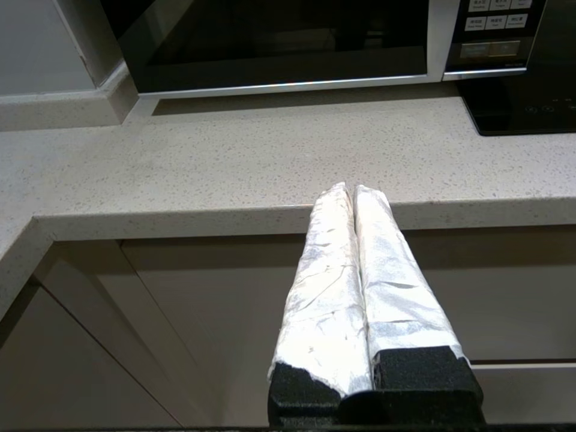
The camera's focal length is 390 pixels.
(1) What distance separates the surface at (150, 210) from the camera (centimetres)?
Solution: ~40.5cm.
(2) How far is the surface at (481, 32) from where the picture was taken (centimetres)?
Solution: ~42.6cm.
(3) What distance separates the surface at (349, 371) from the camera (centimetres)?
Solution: ~7.6cm.
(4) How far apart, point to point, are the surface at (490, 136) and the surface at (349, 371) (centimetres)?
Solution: ~42.3cm.
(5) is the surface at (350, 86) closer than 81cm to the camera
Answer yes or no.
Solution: Yes.
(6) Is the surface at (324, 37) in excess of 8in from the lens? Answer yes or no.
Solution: Yes.
